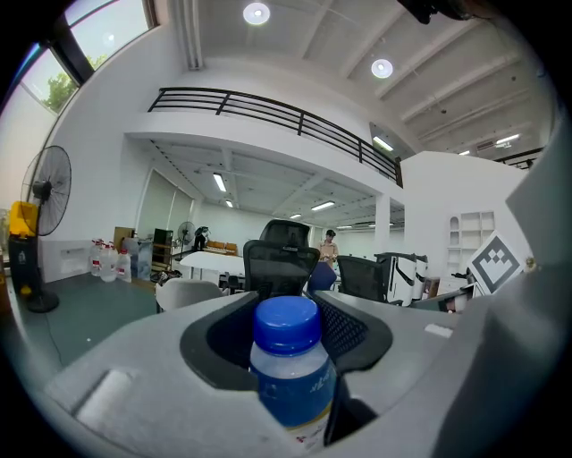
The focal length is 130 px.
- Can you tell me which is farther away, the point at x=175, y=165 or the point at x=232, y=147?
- The point at x=175, y=165
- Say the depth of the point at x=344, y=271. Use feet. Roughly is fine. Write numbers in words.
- Four feet
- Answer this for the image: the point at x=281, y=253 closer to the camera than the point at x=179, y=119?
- Yep
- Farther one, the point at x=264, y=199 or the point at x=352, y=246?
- The point at x=352, y=246
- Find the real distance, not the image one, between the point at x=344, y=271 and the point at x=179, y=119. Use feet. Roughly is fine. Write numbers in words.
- Ten feet
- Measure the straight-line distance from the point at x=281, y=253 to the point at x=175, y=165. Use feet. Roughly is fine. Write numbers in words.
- Fourteen feet
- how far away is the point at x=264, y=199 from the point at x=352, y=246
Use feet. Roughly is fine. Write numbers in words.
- Fifteen feet
